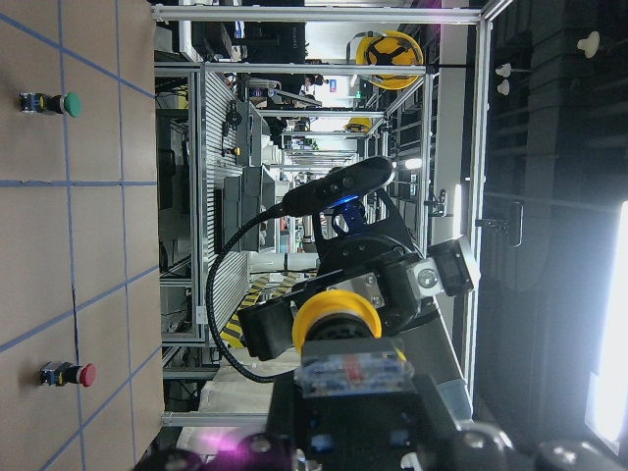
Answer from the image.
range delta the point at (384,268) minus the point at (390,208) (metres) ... -0.099
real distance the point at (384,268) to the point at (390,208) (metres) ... 0.107
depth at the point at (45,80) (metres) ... 0.748
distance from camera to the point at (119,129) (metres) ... 1.004
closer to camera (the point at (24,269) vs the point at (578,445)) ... point at (578,445)
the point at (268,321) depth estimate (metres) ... 0.266
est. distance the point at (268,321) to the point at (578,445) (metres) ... 0.183
